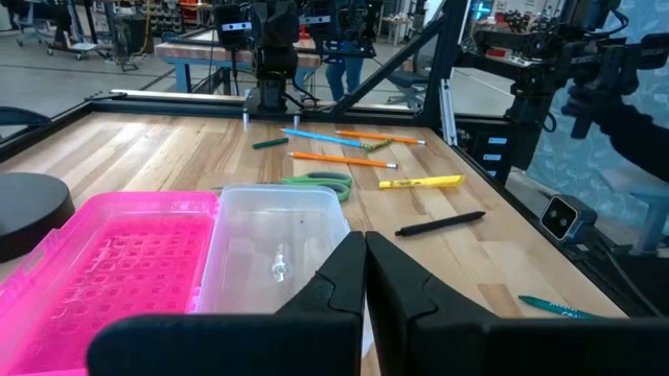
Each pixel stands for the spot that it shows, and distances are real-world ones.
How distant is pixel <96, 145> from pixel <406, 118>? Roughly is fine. 0.62 m.
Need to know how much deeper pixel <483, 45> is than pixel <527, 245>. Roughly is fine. 0.31 m.
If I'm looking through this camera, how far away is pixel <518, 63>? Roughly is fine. 0.68 m.
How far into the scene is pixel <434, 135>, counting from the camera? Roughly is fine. 0.76 m.
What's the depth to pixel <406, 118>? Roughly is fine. 0.80 m.
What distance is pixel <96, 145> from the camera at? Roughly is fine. 0.56 m.
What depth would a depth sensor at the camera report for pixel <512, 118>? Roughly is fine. 0.75 m.
